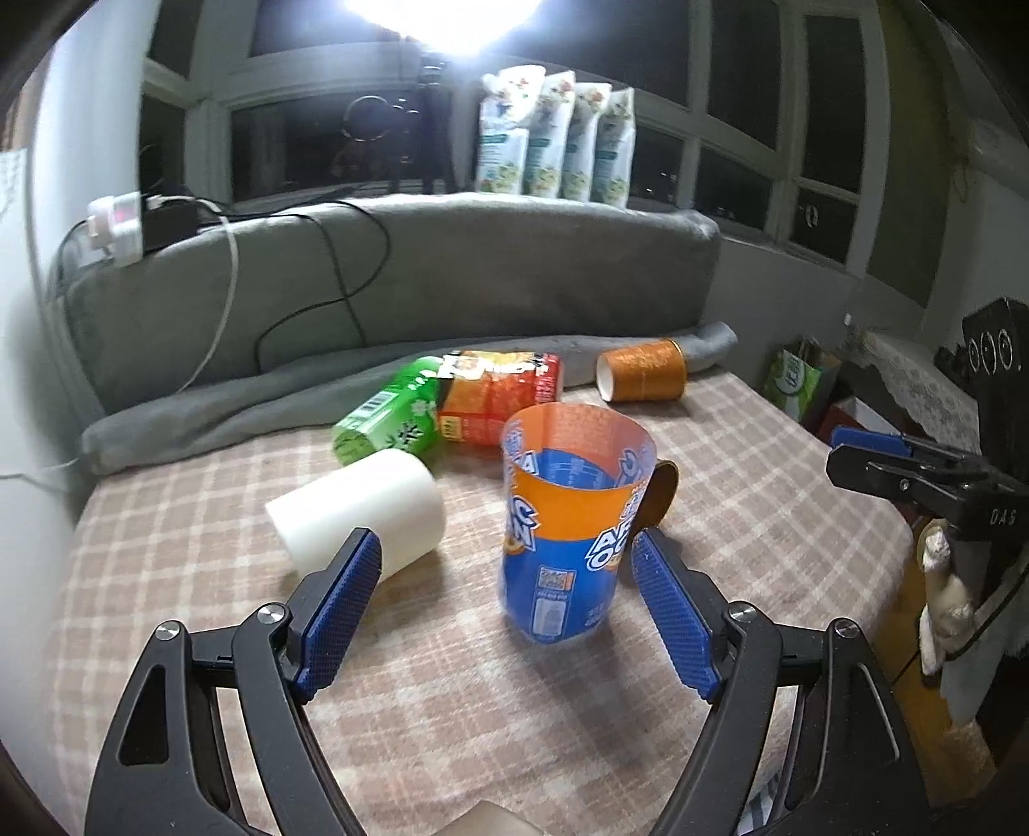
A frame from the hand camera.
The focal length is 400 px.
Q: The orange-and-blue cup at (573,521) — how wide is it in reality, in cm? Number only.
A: 5.2
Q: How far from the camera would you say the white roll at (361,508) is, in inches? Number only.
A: 7.7
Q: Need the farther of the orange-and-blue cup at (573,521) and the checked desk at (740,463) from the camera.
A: checked desk
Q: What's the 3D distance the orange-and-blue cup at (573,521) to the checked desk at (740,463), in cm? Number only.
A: 29.0
